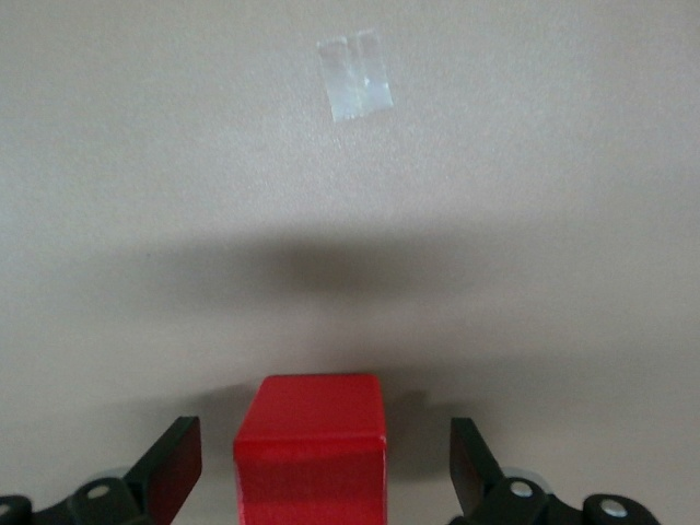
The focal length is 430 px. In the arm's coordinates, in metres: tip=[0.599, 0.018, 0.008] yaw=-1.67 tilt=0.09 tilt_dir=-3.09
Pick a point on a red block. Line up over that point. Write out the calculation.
Red block: pixel (312, 448)
Spot straight below the gripper: (326, 427)
Error right in the picture ≈ -0.003 m
Error up in the picture ≈ 0.011 m, after correcting for the viewing angle (in raw pixels, the point is below the landing spot)
Picture right, in the arm's axes = (cos(yaw), sin(yaw)) = (cos(-1.67), sin(-1.67)) = (-0.099, -0.995)
Picture up, in the arm's axes = (-sin(yaw), cos(yaw)) = (0.995, -0.099)
Move = error right · picture right + error up · picture up = -0.003 · (-0.099, -0.995) + 0.011 · (0.995, -0.099) = (0.011, 0.002) m
Target = tip + move = (0.599, 0.018) + (0.011, 0.002) = (0.610, 0.020) m
Distance to move = √(0.011² + 0.002²) = 0.011 m
Lined up already (within 0.02 m)? 0.011 < 0.02, so yes
